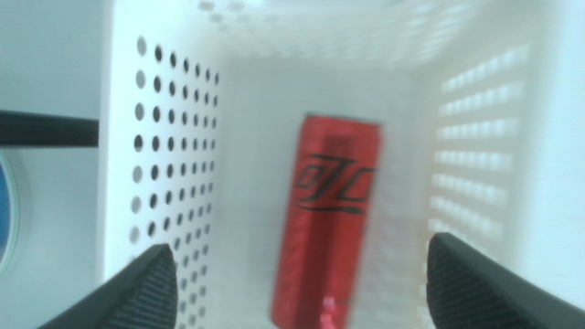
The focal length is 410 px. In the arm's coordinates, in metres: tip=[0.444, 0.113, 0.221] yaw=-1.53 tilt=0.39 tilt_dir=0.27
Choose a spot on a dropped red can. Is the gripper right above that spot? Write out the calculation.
Dropped red can: at (331, 232)
Where the gripper would land: (319, 225)
Offset right in the picture ≈ 0.006 m
Offset up in the picture ≈ -0.003 m
Picture right, in the arm's axes = (cos(yaw), sin(yaw)) = (cos(-1.53), sin(-1.53)) = (0.041, -0.999)
Picture up, in the arm's axes = (-sin(yaw), cos(yaw)) = (0.999, 0.041)
Move = offset right × picture right + offset up × picture up = 0.006 × (0.041, -0.999) + (-0.003) × (0.999, 0.041) = (-0.003, -0.006) m
Target = tip + move = (0.444, 0.113) + (-0.003, -0.006) = (0.441, 0.107) m
Distance to move = √((-0.003)² + (-0.006)²) = 0.007 m
Lined up (within 0.02 m)? 0.007 < 0.02, so yes
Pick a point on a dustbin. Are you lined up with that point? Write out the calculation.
Dustbin: at (156, 184)
Where the gripper would land: (319, 225)
Offset right in the picture ≈ -0.079 m
Offset up in the picture ≈ 0.025 m
Picture right, in the arm's axes = (cos(yaw), sin(yaw)) = (cos(-1.53), sin(-1.53)) = (0.041, -0.999)
Picture up, in the arm's axes = (-sin(yaw), cos(yaw)) = (0.999, 0.041)
Move = offset right × picture right + offset up × picture up = -0.079 × (0.041, -0.999) + 0.025 × (0.999, 0.041) = (0.022, 0.080) m
Target = tip + move = (0.444, 0.113) + (0.022, 0.080) = (0.466, 0.193) m
Distance to move = √(0.022² + 0.080²) = 0.083 m
Lined up (within 0.02 m)? 0.083 ≥ 0.02, so no
